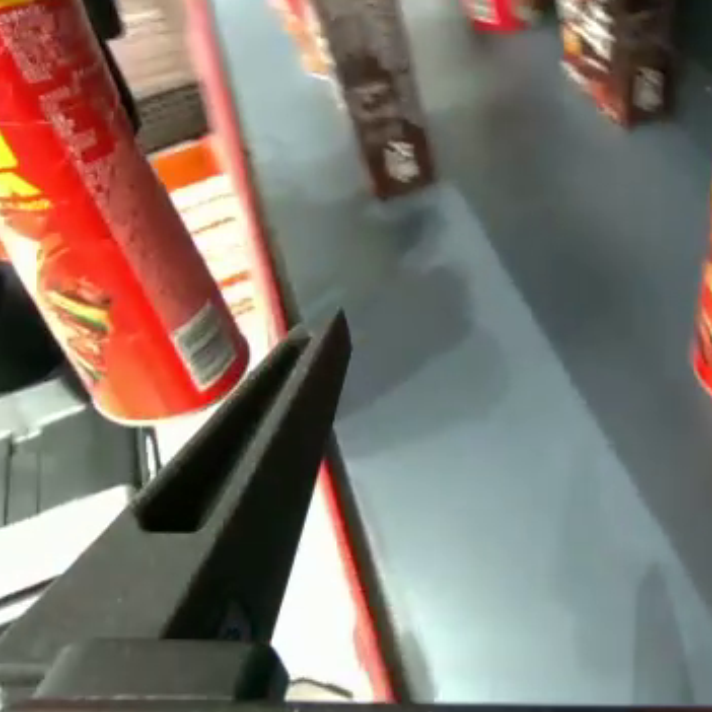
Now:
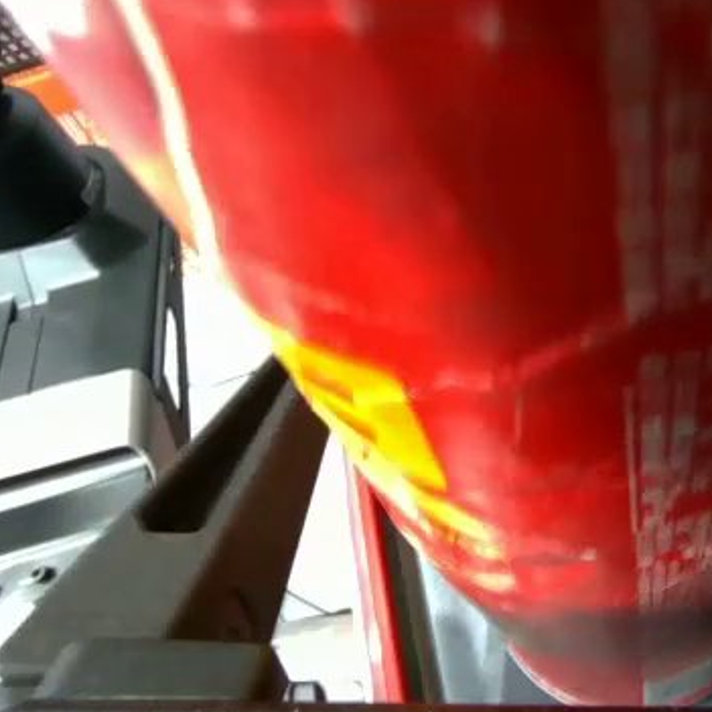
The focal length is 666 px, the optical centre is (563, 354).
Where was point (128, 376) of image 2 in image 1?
[123, 490]
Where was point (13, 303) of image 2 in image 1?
[9, 438]
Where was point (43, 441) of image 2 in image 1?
[57, 552]
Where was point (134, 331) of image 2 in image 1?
[122, 452]
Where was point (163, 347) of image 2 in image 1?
[146, 461]
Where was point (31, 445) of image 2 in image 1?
[47, 557]
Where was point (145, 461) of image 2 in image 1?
hidden
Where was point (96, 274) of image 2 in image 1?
[82, 408]
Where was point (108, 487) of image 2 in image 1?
hidden
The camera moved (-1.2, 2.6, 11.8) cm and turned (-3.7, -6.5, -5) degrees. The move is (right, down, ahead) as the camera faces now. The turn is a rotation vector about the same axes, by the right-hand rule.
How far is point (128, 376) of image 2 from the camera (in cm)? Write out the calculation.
In image 1: (123, 490)
Lens distortion: small
Without the rotation = (123, 490) rotated by (3.7, 6.5, 5) degrees = (220, 406)
Parallax in x = 220 - 128 = 92 px
Pixels from centre = 220 - 563 = -343 px
Depth = (focal length × move right - pixels from centre × move ahead) / parallax = (666 × (-1.2) - (-343) × 11.8) / 92 = (-799.2 - (-4047.4)) / 92 = 3248.2 / 92 = 35.3 cm
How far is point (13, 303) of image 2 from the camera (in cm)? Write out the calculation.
In image 1: (9, 438)
Lens distortion: too large to triangulate
Depth ≈ 38.8 cm
